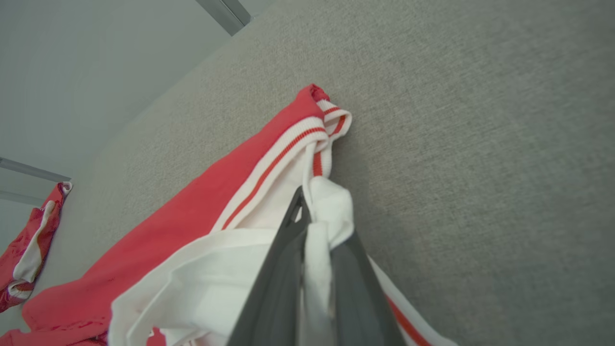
At what distance from the camera does the spot at pixel (233, 118) appear (mm)? Answer in JSON.
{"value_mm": 198}
How far does the spot at pixel (119, 105) lie from the point of view of this shot (mm)? Answer in JSON.
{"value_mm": 687}
Which is nearer to us in this shot, the spot at pixel (290, 141) or the spot at pixel (169, 136)? Answer in JSON.
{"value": "spot at pixel (290, 141)"}
Can you tell how far the spot at pixel (105, 198) is from the camera (mm)? Answer in JSON.
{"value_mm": 288}
The spot at pixel (169, 136) and the spot at pixel (119, 105): distance (mm)? Answer in JSON.
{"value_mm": 621}
How far do you reckon the spot at pixel (233, 118) is from the spot at pixel (494, 158) (mm)? Answer in JSON.
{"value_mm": 177}
Depth of the spot at pixel (494, 158) from the viewer (mm)? Answer in JSON.
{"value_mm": 95}
